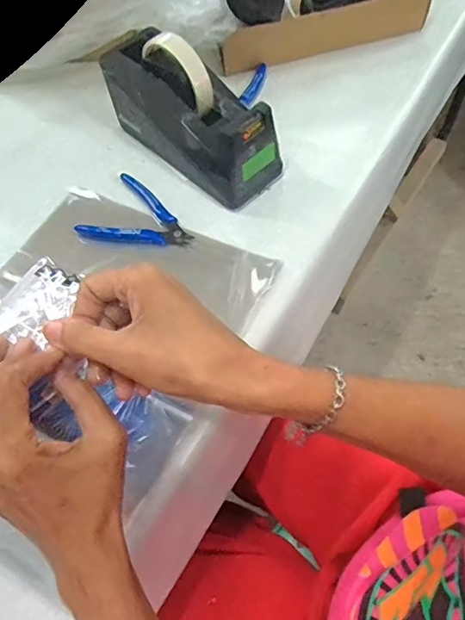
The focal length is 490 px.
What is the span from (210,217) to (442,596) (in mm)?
375

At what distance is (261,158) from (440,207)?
1.092 m

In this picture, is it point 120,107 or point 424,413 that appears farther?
point 120,107

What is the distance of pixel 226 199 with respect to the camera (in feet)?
1.671

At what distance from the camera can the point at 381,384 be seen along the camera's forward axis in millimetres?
294

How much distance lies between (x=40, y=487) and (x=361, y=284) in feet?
3.795

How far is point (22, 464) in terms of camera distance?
25.1 cm

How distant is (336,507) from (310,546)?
55 mm

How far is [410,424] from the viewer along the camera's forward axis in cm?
28.6

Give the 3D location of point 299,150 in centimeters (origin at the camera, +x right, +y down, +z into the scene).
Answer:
(7.5, -17.9, 54.5)

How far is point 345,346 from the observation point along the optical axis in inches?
50.98

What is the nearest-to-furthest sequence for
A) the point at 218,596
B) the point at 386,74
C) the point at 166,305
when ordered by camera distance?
1. the point at 166,305
2. the point at 218,596
3. the point at 386,74

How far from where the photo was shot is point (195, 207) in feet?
1.681

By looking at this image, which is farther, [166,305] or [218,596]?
[218,596]

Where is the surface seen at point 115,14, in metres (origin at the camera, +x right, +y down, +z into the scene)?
(-0.129, -0.326, 0.538)

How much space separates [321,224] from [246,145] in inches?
4.25

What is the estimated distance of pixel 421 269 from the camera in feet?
4.398

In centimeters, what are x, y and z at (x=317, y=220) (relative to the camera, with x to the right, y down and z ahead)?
(8.6, -9.1, 49.3)

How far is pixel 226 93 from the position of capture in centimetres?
48.7

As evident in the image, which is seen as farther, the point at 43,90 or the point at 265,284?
the point at 43,90

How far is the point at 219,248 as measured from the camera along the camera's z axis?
486mm

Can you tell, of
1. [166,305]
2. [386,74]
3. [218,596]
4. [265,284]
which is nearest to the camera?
[166,305]

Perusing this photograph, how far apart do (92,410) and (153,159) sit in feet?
1.131
